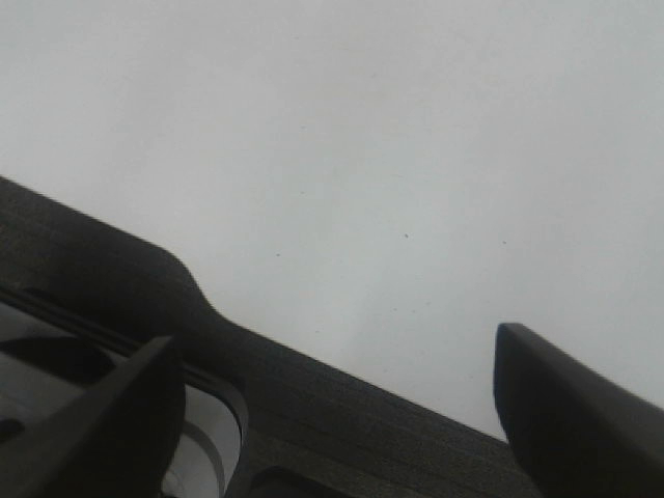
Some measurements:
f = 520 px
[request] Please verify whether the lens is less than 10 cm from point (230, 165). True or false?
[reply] false
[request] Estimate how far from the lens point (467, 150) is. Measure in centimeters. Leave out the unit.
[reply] 35.4
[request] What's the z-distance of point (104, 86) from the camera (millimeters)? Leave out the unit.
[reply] 349
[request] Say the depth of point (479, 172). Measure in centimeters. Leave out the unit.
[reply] 35.2
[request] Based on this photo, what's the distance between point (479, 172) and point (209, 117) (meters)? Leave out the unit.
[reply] 0.186
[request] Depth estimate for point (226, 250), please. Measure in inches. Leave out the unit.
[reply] 13.3
